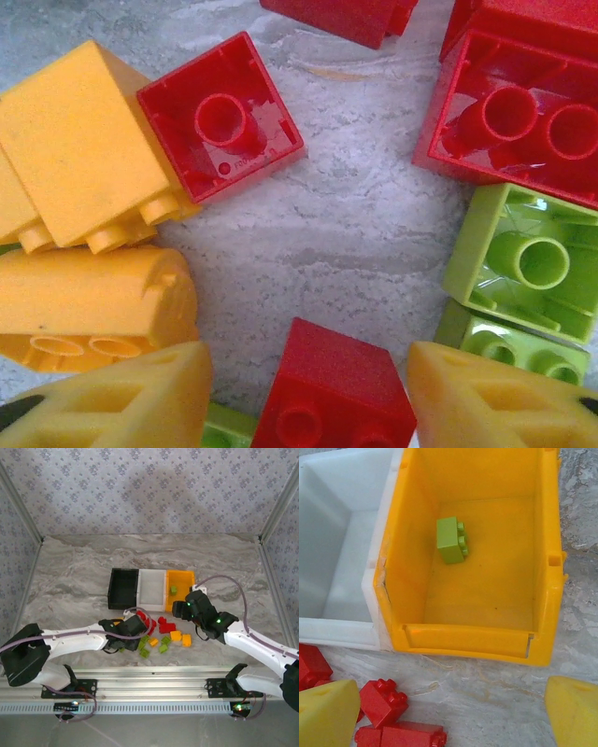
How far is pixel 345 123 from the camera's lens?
0.364 ft

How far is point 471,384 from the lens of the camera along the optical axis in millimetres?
67

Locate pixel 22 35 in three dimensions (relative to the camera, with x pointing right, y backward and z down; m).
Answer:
(-0.090, -0.116, -0.060)

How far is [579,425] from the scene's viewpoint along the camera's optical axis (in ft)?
0.18

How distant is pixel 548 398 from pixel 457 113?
7.4cm

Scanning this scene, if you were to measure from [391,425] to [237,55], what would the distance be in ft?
0.30

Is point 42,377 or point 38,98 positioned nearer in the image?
point 38,98

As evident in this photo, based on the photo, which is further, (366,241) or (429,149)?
(366,241)

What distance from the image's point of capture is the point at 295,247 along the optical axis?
0.11 metres

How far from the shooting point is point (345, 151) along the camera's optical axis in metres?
0.11

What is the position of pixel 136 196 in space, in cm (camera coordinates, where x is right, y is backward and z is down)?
(-3.8, -8.4, -0.6)

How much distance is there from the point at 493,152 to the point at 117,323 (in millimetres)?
105

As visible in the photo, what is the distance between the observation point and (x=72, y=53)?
0.08m

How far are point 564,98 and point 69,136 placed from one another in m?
0.13

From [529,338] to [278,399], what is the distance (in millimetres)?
65

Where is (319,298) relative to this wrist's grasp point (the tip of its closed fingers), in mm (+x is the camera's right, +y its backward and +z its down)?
(4, -22, -12)

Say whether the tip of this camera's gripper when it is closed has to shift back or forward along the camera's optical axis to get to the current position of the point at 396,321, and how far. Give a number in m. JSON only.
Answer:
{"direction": "forward", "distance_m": 0.020}

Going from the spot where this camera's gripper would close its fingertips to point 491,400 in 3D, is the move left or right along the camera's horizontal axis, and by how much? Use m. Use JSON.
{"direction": "right", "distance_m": 0.035}

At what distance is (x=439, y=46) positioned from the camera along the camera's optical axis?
0.11m

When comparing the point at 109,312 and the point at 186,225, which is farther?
the point at 186,225

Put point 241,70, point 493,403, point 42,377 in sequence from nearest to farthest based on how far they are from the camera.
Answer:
point 493,403 < point 241,70 < point 42,377

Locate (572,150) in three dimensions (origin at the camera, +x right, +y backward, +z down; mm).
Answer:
(66, -89, -18)

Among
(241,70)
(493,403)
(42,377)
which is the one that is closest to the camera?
(493,403)

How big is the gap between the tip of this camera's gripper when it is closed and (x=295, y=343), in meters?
0.006

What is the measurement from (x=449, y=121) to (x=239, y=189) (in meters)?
0.06

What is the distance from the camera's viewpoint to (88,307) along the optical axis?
8.4 centimetres

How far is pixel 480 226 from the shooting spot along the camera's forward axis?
0.09 meters
